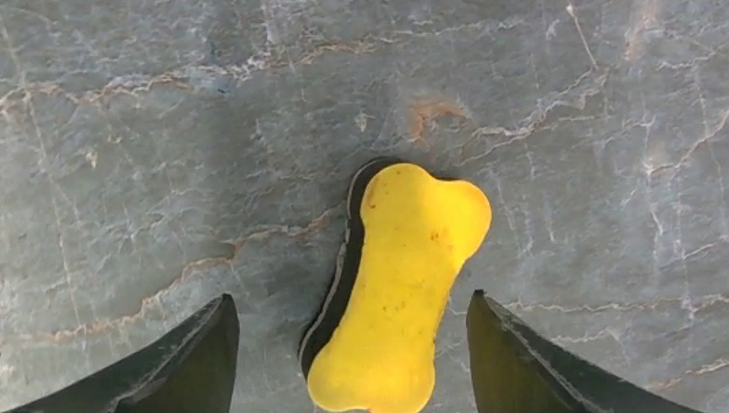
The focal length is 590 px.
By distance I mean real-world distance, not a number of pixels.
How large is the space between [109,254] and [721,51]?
0.203 metres

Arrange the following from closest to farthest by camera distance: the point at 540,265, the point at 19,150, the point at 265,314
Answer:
the point at 19,150 < the point at 265,314 < the point at 540,265

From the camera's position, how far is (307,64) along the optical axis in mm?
165

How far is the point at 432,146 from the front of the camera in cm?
17.8

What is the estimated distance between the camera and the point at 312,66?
165mm

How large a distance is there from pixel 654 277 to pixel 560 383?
0.139m

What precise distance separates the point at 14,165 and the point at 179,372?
87mm

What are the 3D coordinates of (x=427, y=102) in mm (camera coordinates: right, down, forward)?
(18, -30, 176)

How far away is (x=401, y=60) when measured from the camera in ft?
0.563

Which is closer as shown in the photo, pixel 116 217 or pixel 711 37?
pixel 116 217

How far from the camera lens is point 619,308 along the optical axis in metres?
0.206

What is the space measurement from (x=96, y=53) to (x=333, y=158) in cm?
6.7

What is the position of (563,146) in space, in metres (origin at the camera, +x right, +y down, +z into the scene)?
(0.063, -0.019, 0.190)

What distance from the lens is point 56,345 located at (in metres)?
0.159

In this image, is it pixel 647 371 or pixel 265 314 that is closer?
pixel 265 314

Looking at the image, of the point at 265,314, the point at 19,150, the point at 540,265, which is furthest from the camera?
the point at 540,265

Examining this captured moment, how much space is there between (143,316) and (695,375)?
0.654 feet

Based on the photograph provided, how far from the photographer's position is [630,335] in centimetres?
20.9

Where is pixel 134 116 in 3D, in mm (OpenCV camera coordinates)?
(-60, -23, 155)

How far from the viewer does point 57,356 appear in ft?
0.521

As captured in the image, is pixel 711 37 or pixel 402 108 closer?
pixel 402 108

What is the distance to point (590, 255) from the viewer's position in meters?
0.199

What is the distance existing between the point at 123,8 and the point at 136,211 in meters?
0.052
